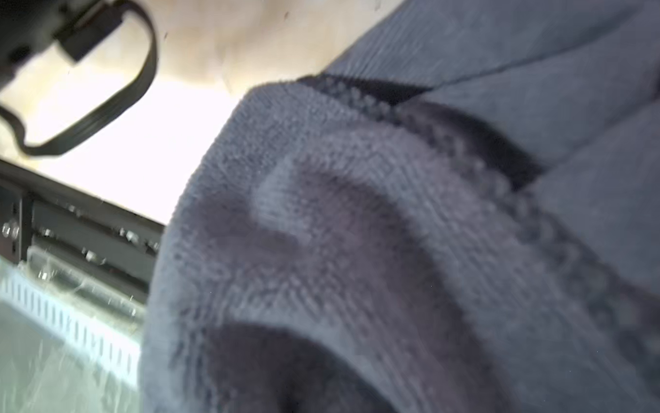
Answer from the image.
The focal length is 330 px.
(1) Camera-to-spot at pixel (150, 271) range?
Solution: 9.3 inches
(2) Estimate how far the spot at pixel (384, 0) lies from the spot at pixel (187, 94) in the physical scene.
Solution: 5.2 inches
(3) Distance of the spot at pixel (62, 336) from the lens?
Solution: 11.2 inches
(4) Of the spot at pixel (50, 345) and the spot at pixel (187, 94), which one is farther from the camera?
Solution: the spot at pixel (50, 345)
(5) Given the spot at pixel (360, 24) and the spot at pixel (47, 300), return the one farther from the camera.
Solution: the spot at pixel (47, 300)
